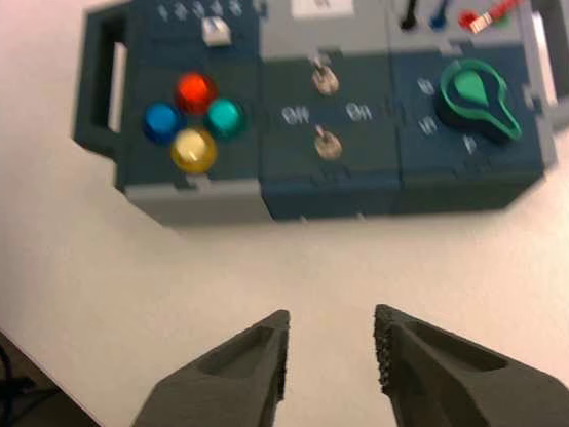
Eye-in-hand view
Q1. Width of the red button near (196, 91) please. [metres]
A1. 0.028 m

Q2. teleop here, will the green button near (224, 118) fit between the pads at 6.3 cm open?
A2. Yes

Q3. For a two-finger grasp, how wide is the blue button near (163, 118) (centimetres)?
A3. 2.7 cm

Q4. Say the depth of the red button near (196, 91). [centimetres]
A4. 31.9 cm

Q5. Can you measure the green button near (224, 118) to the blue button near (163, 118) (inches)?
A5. 1.8 in

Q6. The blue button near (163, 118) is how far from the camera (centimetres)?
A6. 31.7 cm

